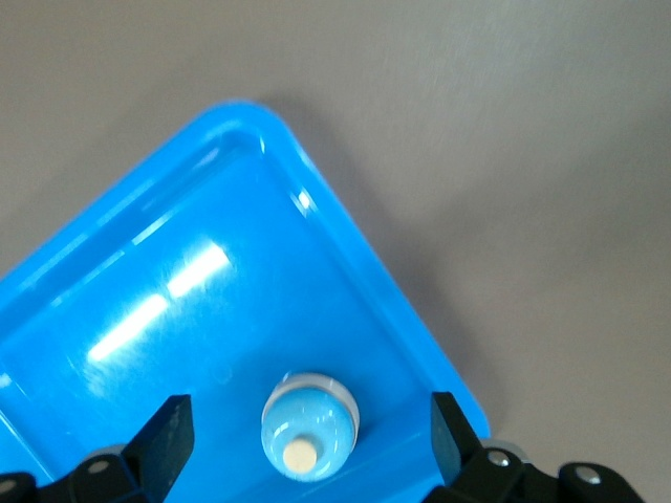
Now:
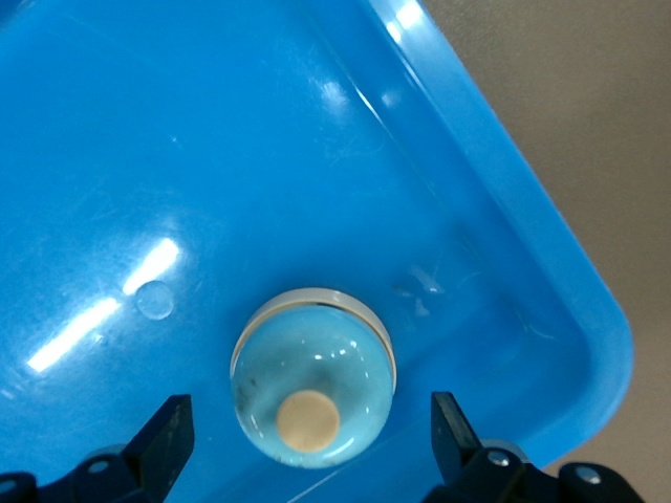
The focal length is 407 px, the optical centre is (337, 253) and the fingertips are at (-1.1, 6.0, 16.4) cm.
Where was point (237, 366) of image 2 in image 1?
[265, 418]
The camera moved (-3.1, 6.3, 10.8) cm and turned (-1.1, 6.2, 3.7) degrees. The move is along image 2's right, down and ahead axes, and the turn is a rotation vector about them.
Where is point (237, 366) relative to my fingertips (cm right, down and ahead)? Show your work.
In image 1: (265, 418)
Lens distortion: small
With the camera's turn undone = (265, 418) rotated by (1.1, -6.2, -3.7) degrees = (230, 419)
Shift in y = 419 − 366 = 53 px
Pixels from centre = 419 − 253 = 166 px
Depth = (focal length × move down − pixels from centre × move ahead) / shift = (407 × 6.3 − 166 × 10.8) / 53 = (2564.1 − 1792.8) / 53 = 771.3 / 53 = 14.6 cm
Right of the camera = (x − centre x) × depth / focal length = (237 − 337) × 14.6 / 407 = -3.6 cm
Down from the camera = (y − centre y) × depth / focal length = (366 − 253) × 14.6 / 407 = 4.1 cm
From the fingertips = (right, down, depth) − fingertips = (-3.6, 4.1, 14.6) − (-1.1, 6.0, 16.4) = (-2.5, -1.9, -1.8) cm
Between the fingers? no
